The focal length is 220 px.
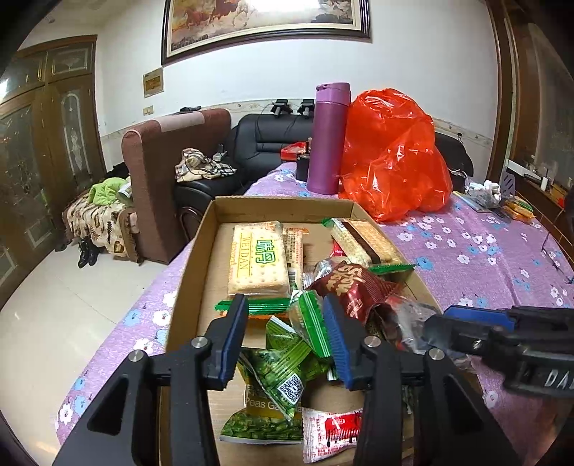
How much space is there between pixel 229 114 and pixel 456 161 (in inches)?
73.58

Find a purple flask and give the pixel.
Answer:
(328, 138)

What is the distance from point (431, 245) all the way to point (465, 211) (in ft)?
0.612

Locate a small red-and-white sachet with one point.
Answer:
(332,429)

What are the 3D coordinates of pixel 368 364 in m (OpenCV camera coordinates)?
(0.029, 0.043, 0.065)

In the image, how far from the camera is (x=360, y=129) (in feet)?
1.243

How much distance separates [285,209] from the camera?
1.010 feet

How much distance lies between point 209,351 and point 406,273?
0.194 metres

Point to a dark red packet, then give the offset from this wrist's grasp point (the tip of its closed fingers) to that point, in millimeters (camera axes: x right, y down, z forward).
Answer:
(353,286), offset (42, -7, 1)

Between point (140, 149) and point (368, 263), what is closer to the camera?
point (368, 263)

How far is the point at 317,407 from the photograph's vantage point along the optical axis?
4.66 inches

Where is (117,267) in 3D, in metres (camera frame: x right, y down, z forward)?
(-1.300, 0.201, 1.324)

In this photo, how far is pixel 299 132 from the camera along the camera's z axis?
141.1cm

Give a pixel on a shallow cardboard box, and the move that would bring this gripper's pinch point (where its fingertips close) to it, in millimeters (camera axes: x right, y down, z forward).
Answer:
[200,251], offset (-89, -24, 89)

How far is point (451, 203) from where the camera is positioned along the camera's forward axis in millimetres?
396

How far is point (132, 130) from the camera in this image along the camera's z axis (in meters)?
0.832

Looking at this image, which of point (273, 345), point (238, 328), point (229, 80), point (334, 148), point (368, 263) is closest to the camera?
point (238, 328)

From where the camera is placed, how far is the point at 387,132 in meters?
0.341

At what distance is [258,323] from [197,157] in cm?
127.8

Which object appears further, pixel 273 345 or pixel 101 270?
pixel 101 270

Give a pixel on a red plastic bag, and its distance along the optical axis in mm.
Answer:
(390, 157), 317 mm

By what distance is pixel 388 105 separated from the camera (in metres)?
0.318
